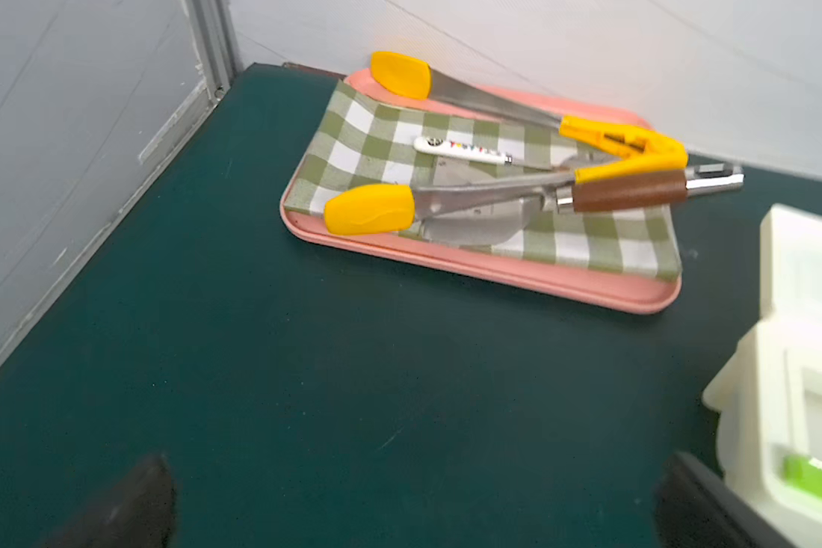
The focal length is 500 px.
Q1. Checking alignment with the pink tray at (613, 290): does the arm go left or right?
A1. Should be right.

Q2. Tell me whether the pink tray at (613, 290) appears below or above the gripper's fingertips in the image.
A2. The pink tray at (613, 290) appears above the gripper's fingertips in the image.

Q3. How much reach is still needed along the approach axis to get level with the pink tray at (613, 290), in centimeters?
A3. I'd say 23.6 cm.

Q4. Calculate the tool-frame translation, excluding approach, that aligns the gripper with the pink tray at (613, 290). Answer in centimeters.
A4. Shift 14.2 cm to the right and 12.3 cm down.

